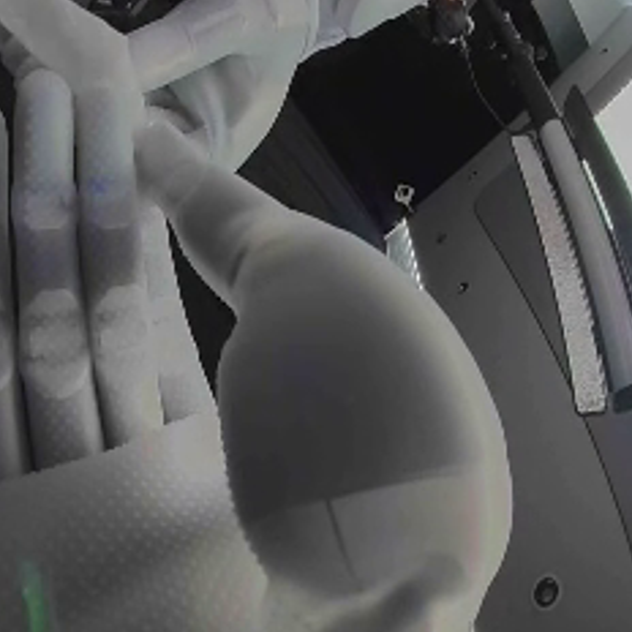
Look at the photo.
What's the camera depth reading for the surface at (510,36)?

It's roughly 0.56 m from the lens.

Out of the surface at (486,339) and the surface at (401,93), which one is the farther away?

The surface at (401,93) is farther.

distance camera the surface at (396,55)

It's roughly 2.43 m from the lens.

Would you say the surface at (439,58) lies more than 1.4 m from where the camera is?

yes

Checking: how far is the surface at (401,93) from the surface at (396,55)?

Straight line: 0.23 m.

Depth estimate for the surface at (420,91), please.

It's about 2.56 m away.

What depth does the camera see the surface at (358,143) at?

Maybe 2.67 m.

Please compute the straight-line distance between the surface at (420,91) and the surface at (486,339).

About 1.64 m apart.

